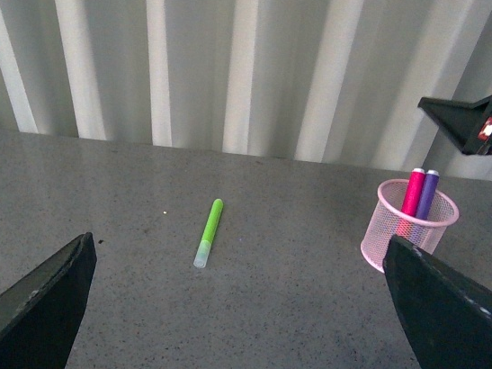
gripper tip distance to the purple pen @ x=429, y=192 (cm)	39.2
the cup @ x=407, y=227 left/right from fingers (cm)	right by 22.6
the cup @ x=407, y=227 distance along gripper axis (cm)	24.6
